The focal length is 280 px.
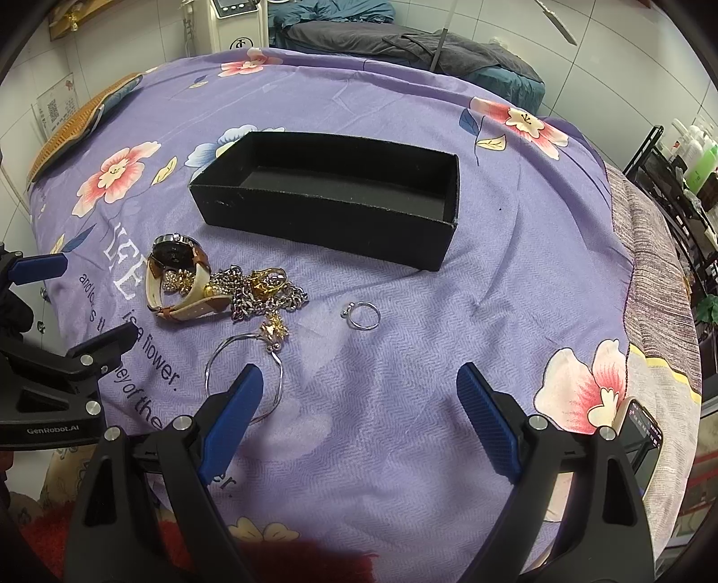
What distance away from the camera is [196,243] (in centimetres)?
17.0

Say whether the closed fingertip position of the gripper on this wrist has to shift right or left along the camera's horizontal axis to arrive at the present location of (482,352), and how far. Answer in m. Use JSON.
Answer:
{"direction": "right", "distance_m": 0.071}

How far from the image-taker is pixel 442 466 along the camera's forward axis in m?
0.111

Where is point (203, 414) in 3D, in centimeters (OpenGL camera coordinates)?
(-5.2, -4.2, -7.5)

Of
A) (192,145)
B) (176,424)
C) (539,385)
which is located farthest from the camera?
(192,145)

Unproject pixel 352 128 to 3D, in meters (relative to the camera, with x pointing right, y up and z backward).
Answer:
(-0.006, 0.199, -0.299)

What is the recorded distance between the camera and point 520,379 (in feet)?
0.442

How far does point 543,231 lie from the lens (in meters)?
0.206

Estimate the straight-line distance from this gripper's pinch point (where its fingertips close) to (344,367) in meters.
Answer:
0.019

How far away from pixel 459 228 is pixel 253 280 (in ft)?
0.512

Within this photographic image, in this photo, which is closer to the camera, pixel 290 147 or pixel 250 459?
pixel 250 459

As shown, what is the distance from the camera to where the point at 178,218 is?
0.212 m

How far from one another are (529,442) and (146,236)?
0.295 metres

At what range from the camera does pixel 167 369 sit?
5.62 inches

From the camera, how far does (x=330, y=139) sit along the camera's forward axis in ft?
0.697

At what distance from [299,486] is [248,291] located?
4.79 inches

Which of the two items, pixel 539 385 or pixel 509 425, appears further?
pixel 539 385

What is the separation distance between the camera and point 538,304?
164 mm

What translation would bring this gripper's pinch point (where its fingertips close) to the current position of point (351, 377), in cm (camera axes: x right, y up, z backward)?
(-0.5, -1.0, -1.2)

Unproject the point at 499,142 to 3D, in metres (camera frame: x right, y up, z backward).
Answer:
(0.184, 0.191, -0.286)

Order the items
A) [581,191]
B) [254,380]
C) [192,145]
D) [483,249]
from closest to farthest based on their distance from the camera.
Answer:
[254,380]
[483,249]
[581,191]
[192,145]

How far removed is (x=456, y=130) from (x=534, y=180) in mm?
122

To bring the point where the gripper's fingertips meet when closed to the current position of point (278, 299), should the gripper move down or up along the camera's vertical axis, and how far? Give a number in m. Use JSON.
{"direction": "up", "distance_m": 0.031}

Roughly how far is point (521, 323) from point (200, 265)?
0.701ft

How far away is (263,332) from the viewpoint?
6.04 inches

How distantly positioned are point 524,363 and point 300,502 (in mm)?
146

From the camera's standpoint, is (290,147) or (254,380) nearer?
(254,380)
